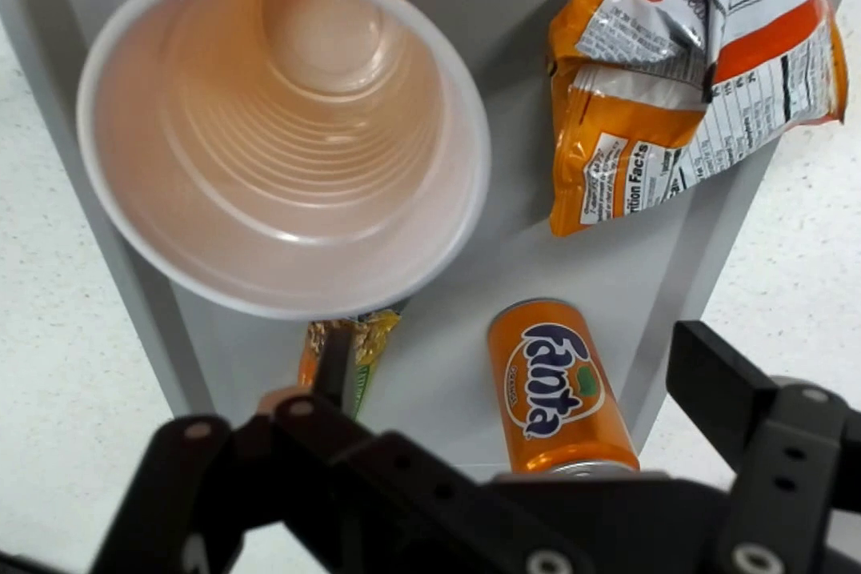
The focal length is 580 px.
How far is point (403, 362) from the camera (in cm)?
35.7
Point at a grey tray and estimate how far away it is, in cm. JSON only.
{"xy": [446, 376], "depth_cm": 36.7}
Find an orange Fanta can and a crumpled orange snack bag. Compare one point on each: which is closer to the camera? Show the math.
Orange Fanta can: at (557, 384), depth ≈ 27.6 cm
Crumpled orange snack bag: at (630, 144), depth ≈ 21.4 cm
Compare the depths: 21.4 < 27.6
Closer: crumpled orange snack bag
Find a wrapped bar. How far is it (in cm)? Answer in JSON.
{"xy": [374, 336], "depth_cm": 31.2}
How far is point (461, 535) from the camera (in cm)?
7.4
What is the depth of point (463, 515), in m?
0.078
